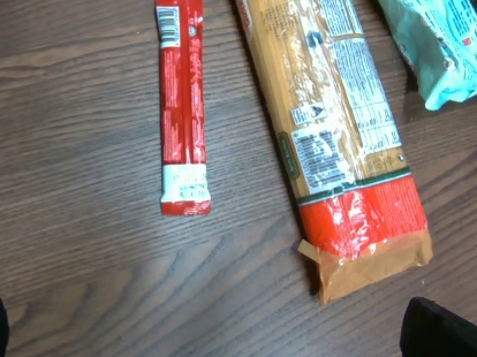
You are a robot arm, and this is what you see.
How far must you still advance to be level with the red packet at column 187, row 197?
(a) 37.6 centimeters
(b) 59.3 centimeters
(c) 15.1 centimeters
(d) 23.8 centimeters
(c)

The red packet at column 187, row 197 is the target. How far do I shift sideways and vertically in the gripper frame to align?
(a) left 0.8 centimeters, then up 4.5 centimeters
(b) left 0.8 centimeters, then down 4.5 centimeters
(b)

